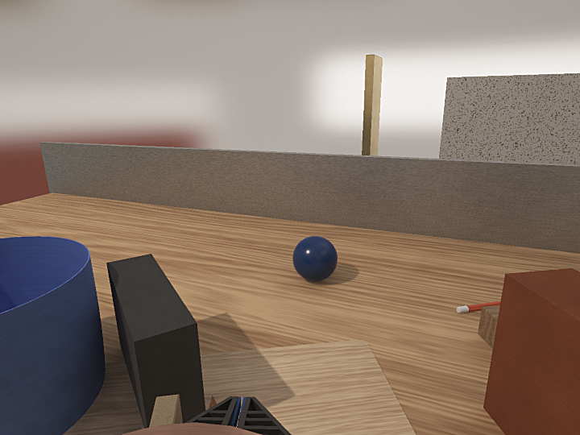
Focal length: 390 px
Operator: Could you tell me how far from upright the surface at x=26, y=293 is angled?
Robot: 2°.
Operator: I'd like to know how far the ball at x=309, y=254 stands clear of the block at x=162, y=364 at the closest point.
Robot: 19.8 cm.
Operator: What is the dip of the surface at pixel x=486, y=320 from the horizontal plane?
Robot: 90°.
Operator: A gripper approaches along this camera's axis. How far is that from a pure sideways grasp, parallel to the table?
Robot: 17°.
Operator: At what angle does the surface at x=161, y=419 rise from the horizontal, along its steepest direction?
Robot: 0°.
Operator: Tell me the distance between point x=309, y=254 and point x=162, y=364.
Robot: 28.9 cm.
